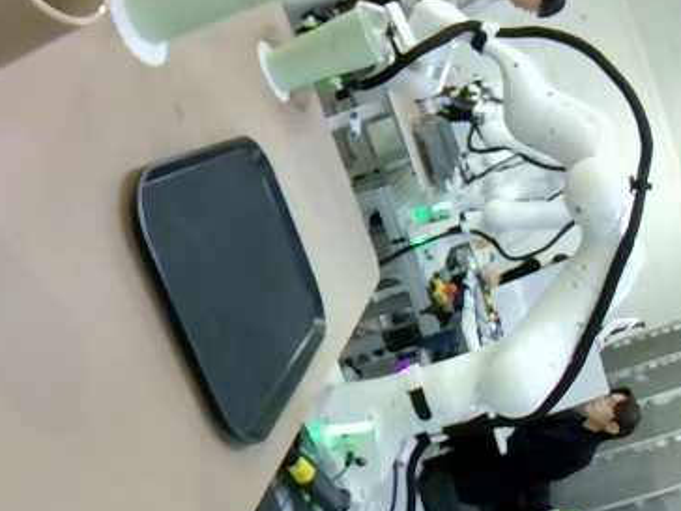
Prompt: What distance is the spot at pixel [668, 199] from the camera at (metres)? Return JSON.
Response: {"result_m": 4.944}

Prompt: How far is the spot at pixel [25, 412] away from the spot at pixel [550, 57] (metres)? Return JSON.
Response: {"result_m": 5.147}

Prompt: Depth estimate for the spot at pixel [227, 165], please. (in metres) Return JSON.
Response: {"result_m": 0.727}

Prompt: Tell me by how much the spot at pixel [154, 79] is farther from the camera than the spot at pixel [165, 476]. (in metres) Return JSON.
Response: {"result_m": 0.167}

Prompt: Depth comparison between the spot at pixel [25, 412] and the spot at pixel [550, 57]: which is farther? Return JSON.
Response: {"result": "spot at pixel [550, 57]"}

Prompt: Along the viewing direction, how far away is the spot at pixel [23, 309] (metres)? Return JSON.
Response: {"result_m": 0.383}

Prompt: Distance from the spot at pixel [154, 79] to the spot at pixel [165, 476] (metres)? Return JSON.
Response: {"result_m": 0.375}

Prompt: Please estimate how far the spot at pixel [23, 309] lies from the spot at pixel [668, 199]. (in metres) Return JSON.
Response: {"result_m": 5.360}

